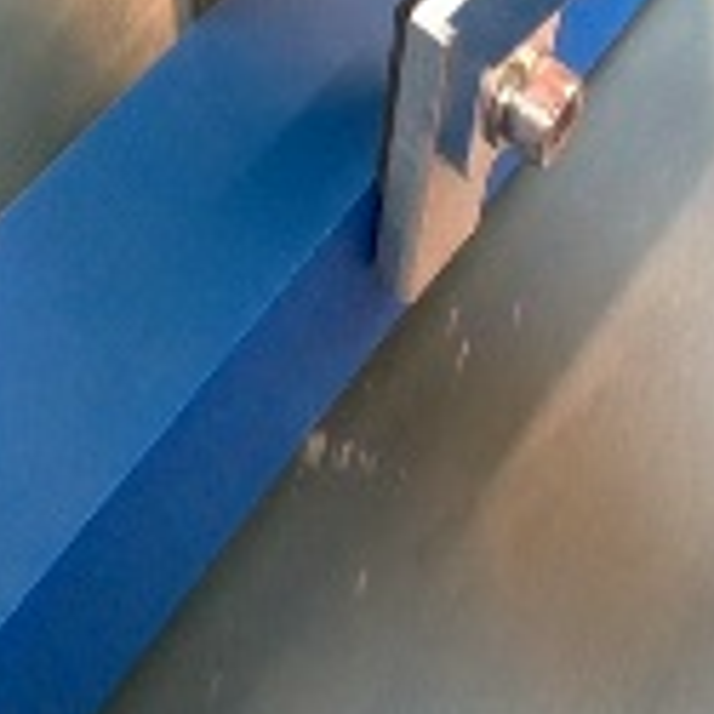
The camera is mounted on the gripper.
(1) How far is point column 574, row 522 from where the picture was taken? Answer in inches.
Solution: About 6.0 in
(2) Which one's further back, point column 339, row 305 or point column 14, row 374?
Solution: Point column 339, row 305
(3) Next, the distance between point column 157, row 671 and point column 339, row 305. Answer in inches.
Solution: About 2.1 in
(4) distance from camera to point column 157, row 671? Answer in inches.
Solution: About 5.5 in
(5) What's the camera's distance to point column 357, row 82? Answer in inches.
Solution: About 6.0 in
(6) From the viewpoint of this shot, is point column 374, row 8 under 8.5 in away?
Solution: Yep
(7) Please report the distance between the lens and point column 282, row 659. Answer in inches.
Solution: About 5.6 in
